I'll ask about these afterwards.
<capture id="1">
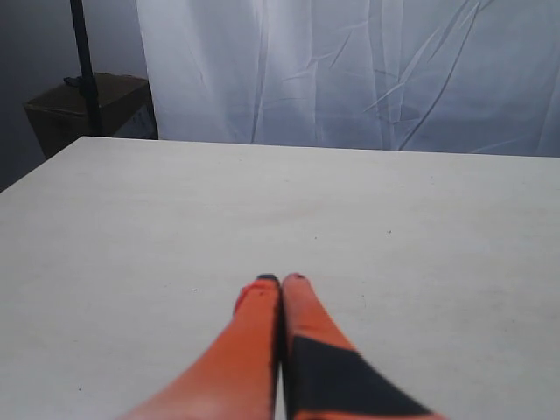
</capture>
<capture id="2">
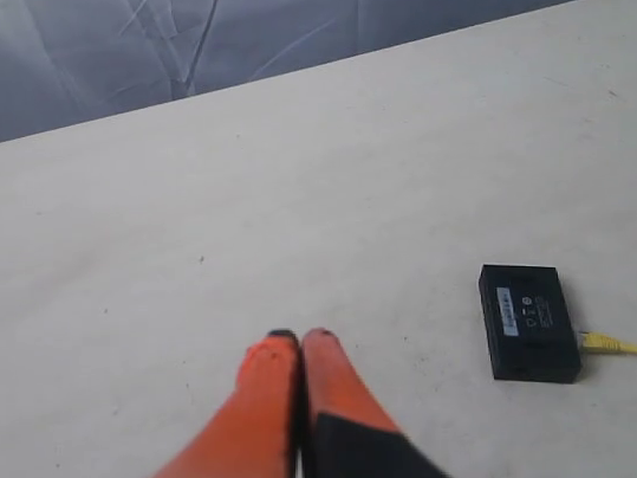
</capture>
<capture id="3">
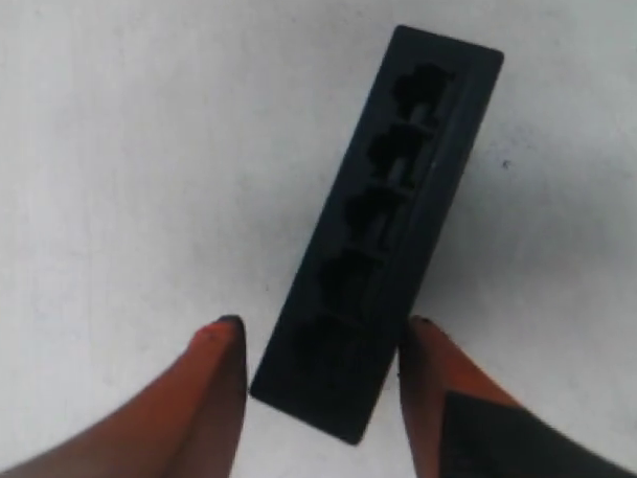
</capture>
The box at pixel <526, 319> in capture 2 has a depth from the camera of 41.3 centimeters.
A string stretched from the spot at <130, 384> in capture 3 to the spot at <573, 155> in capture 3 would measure 14.4 centimeters.
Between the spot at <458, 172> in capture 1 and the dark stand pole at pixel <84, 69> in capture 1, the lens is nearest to the spot at <458, 172> in capture 1.
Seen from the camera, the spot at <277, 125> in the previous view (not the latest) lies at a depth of 60.1 centimeters.
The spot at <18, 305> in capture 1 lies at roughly 38.4 centimeters from the camera.
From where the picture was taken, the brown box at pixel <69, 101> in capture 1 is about 85.6 centimeters away.
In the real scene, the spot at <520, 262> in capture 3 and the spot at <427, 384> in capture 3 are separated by 6.2 centimeters, point to point.
